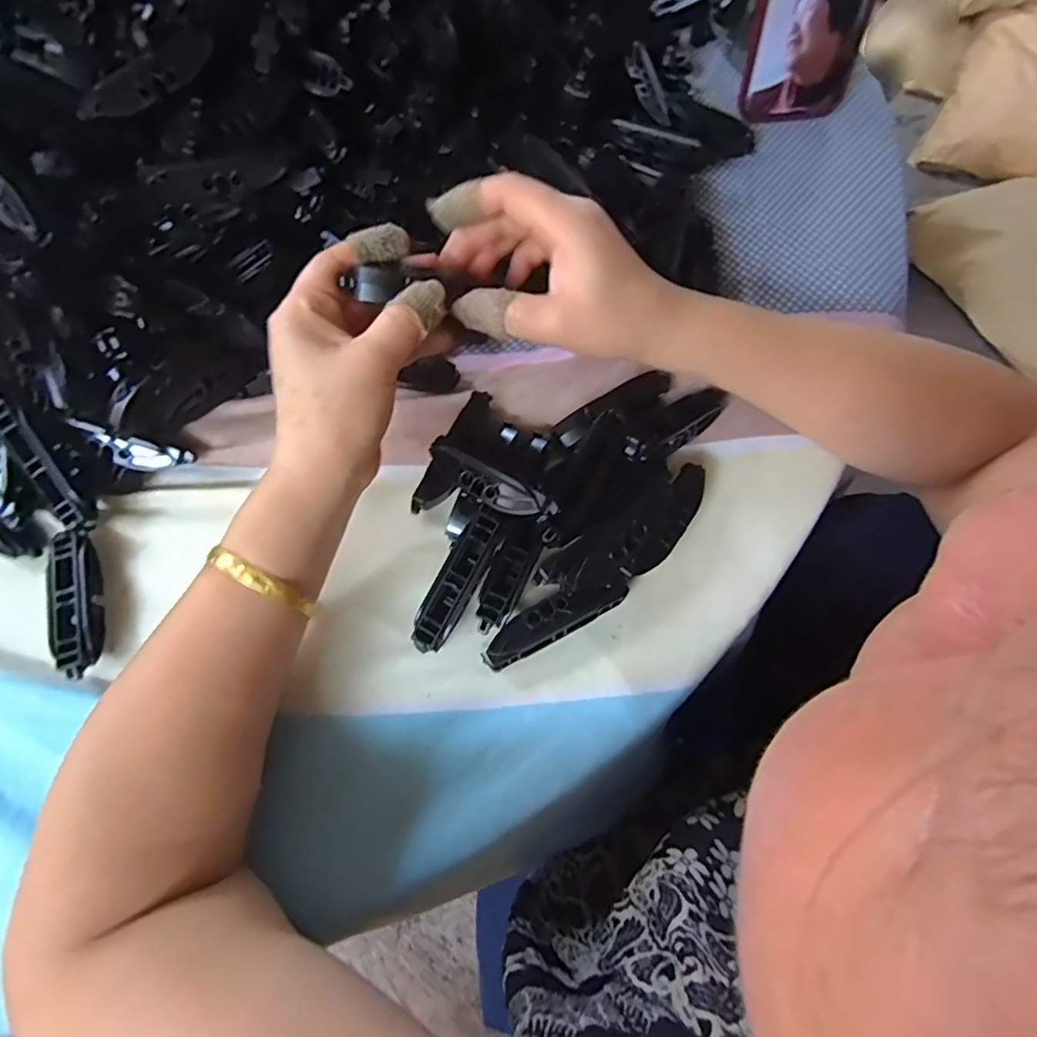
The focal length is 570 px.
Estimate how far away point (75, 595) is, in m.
0.294
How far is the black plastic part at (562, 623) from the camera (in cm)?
29.3
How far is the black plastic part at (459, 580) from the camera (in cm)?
29.8
